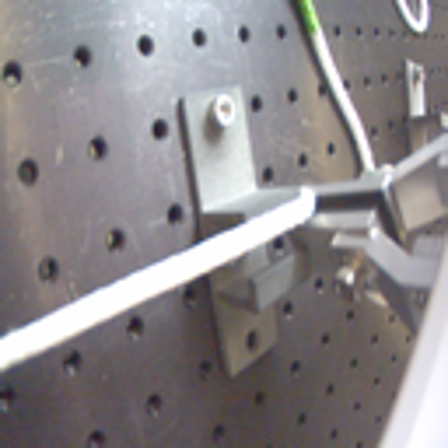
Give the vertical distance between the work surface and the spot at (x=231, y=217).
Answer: 2.1 cm
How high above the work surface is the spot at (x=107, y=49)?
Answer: 0.0 cm
